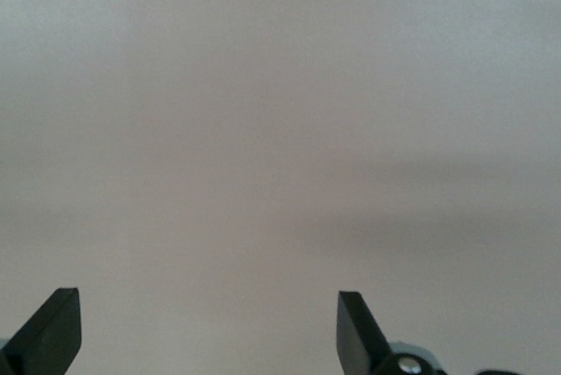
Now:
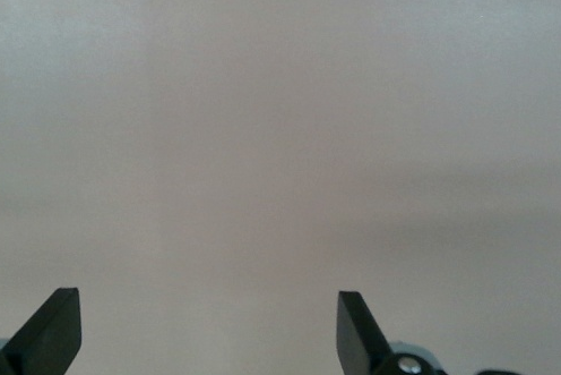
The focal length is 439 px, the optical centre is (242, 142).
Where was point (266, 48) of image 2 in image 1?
[262, 59]
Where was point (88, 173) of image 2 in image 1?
[54, 181]
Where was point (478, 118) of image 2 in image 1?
[483, 153]
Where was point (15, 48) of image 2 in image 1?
out of view
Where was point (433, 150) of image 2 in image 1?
[432, 183]
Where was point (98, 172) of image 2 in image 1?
[66, 181]
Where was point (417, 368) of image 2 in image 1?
on the gripper
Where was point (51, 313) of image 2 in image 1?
on the gripper
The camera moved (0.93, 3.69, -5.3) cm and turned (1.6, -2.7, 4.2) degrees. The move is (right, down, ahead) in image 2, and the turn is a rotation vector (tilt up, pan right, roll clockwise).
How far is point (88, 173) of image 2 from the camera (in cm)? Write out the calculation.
In image 1: (54, 181)
Lens distortion: small
With the camera's turn undone = (54, 181) rotated by (-1.6, 2.7, -4.2) degrees = (81, 205)
Disparity in y = 205 − 173 = 32 px
Pixels from centre = 205 − 142 = 63 px
Depth = (focal length × move down − pixels from centre × move ahead) / disparity = (439 × 3.69 − 63 × (-5.3)) / 32 = (1619.91 − (-333.9)) / 32 = 1953.81 / 32 = 61.1 cm
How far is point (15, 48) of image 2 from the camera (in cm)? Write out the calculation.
In image 1: out of view, so can't triangulate
Estimated depth ≈ 57.9 cm
